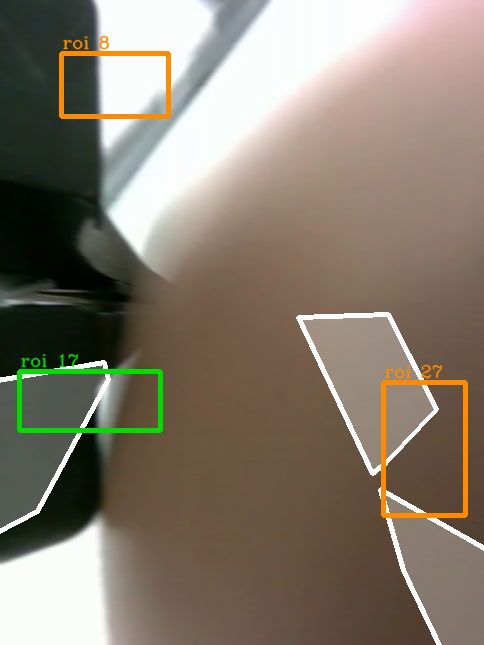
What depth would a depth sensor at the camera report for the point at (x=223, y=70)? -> 29.3 centimeters.
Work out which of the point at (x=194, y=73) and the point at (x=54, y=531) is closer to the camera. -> The point at (x=54, y=531).
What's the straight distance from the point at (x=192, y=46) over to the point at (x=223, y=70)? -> 2.9 centimeters.
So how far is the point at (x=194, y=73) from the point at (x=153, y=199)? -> 11.2 centimeters.
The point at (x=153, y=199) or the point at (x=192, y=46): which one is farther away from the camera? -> The point at (x=192, y=46).
